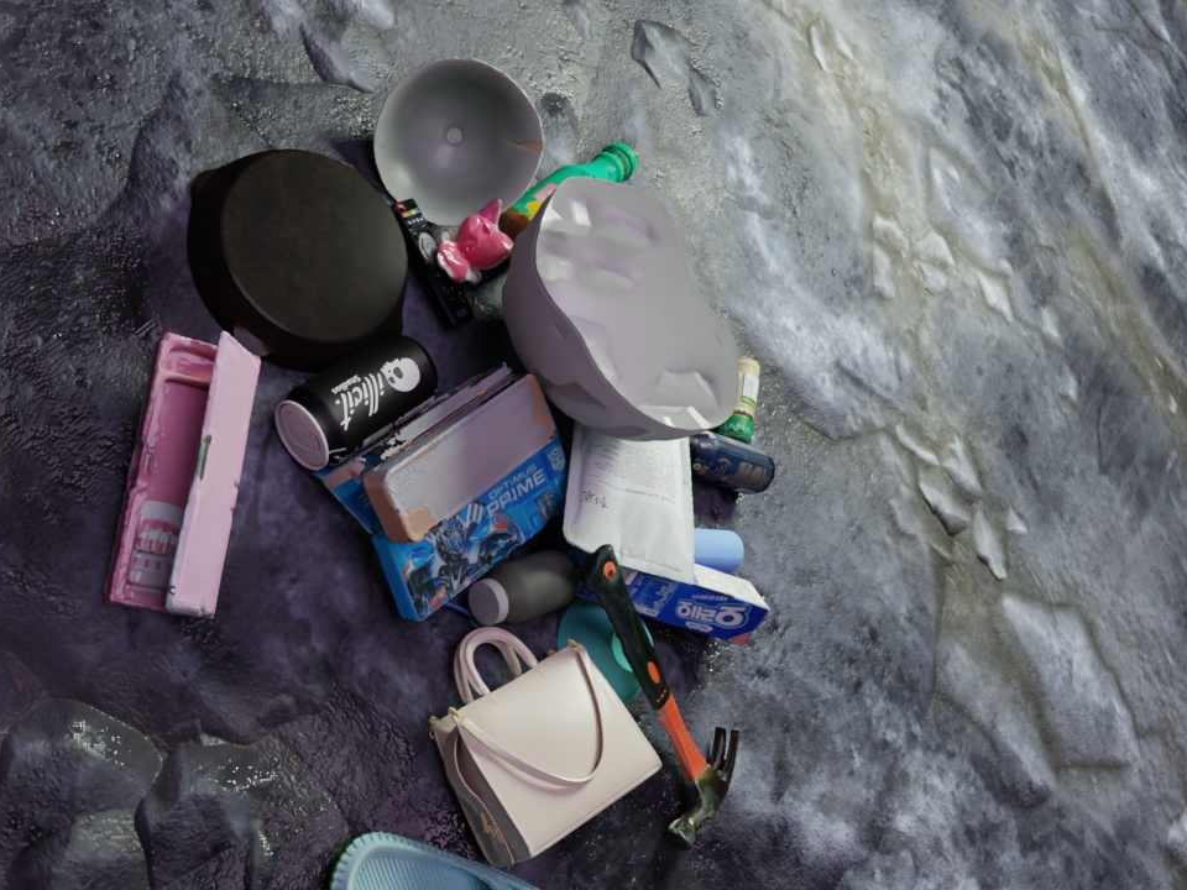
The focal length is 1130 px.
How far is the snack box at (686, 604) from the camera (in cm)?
119.1
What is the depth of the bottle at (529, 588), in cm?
110.7
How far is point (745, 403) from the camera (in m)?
1.325
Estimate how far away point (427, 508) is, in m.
1.064
